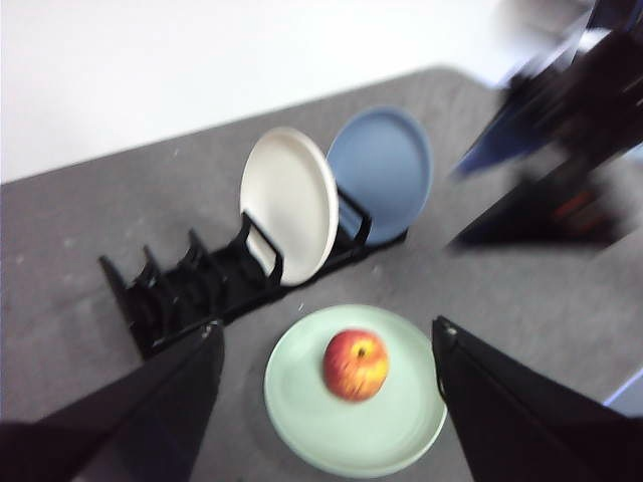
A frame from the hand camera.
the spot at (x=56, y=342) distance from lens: 55.2 centimeters
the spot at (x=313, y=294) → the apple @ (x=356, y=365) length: 16.3 centimeters
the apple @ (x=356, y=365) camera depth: 48.0 centimeters
